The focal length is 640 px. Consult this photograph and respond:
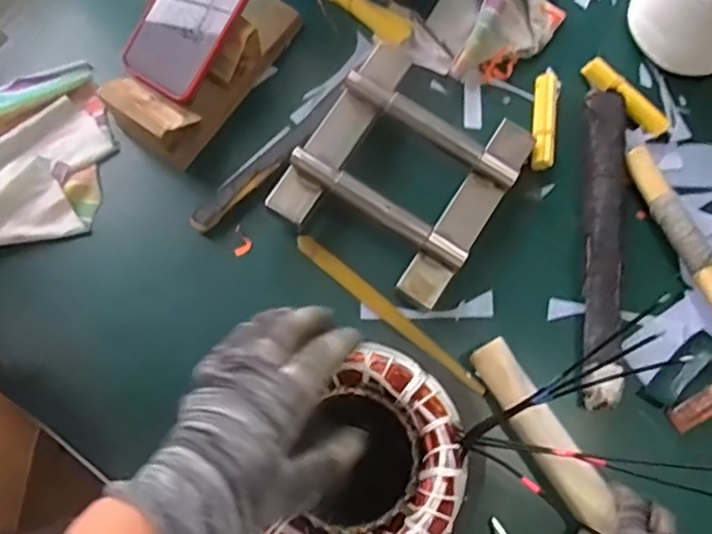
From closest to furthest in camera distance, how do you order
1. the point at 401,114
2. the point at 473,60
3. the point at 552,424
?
1. the point at 552,424
2. the point at 401,114
3. the point at 473,60

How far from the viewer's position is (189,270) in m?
0.59

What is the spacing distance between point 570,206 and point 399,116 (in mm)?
180

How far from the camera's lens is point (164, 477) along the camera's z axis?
0.31 meters

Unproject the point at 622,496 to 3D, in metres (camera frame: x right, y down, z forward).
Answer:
(0.204, 0.175, 0.488)

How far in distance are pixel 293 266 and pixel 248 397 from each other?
0.27 meters

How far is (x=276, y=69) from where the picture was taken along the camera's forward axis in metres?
0.66

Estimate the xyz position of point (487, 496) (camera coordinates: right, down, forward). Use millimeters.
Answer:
(111, 193, 538)

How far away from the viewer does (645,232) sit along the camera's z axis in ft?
1.95

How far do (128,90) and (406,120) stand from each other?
25.6cm

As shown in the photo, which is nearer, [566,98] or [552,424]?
[552,424]

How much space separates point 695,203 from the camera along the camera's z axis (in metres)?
0.61

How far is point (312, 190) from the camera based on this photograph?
572 mm

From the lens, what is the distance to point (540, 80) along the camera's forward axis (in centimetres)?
63.1

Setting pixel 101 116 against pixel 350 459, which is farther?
pixel 101 116

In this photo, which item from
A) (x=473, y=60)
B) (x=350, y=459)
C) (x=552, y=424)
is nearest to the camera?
(x=350, y=459)

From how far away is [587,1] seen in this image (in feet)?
2.18

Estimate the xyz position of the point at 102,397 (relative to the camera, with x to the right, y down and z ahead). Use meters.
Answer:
(-0.230, 0.118, 0.579)

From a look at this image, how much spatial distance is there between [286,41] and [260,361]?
41.5 cm

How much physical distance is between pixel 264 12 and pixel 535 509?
0.53m

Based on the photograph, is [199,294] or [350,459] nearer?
[350,459]

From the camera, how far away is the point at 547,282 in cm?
58.4

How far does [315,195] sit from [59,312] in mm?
262
